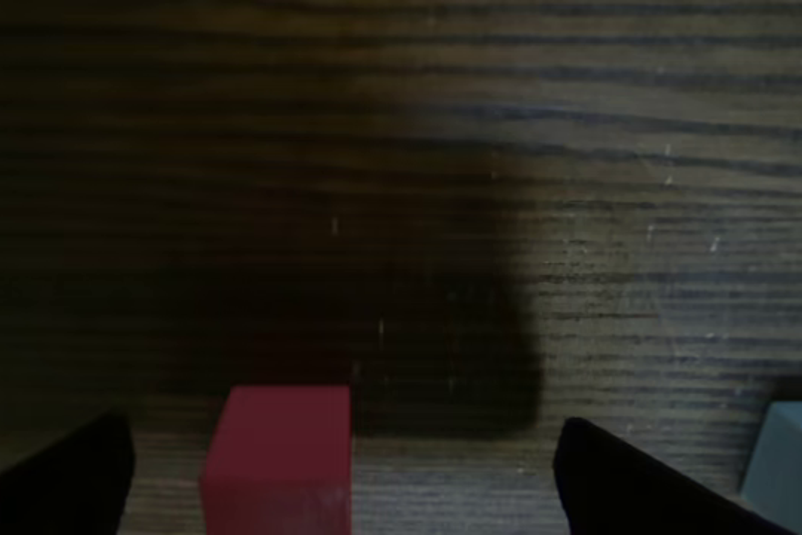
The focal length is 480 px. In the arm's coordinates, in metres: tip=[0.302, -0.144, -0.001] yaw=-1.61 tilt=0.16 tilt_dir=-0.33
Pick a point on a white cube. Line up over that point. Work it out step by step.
White cube: pixel (787, 461)
Spot straight below the gripper: (339, 446)
Gap right in the picture ≈ 0.092 m
Gap up in the picture ≈ -0.006 m
Picture right, in the arm's axes = (cos(yaw), sin(yaw)) = (cos(-1.61), sin(-1.61)) = (-0.039, -0.999)
Picture up, in the arm's axes = (-sin(yaw), cos(yaw)) = (0.999, -0.039)
Move = gap right · picture right + gap up · picture up = 0.092 · (-0.039, -0.999) + (-0.006) · (0.999, -0.039) = (-0.010, -0.092) m
New position = tip + move = (0.302, -0.144) + (-0.010, -0.092) = (0.292, -0.236) m
Distance to move = √((-0.010)² + (-0.092)²) = 0.093 m
Lined up to begin with (within 0.02 m)? 0.093 ≥ 0.02, so no
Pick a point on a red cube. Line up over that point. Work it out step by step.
Red cube: pixel (276, 452)
Spot straight below the gripper: (339, 446)
Gap right in the picture ≈ -0.011 m
Gap up in the picture ≈ 0.005 m
Picture right, in the arm's axes = (cos(yaw), sin(yaw)) = (cos(-1.61), sin(-1.61)) = (-0.039, -0.999)
Picture up, in the arm's axes = (-sin(yaw), cos(yaw)) = (0.999, -0.039)
Move = gap right · picture right + gap up · picture up = -0.011 · (-0.039, -0.999) + 0.005 · (0.999, -0.039) = (0.005, 0.011) m
New position = tip + move = (0.302, -0.144) + (0.005, 0.011) = (0.307, -0.133) m
Distance to move = √(0.005² + 0.011²) = 0.012 m
Lined up to begin with (within 0.02 m)? 0.012 < 0.02, so yes
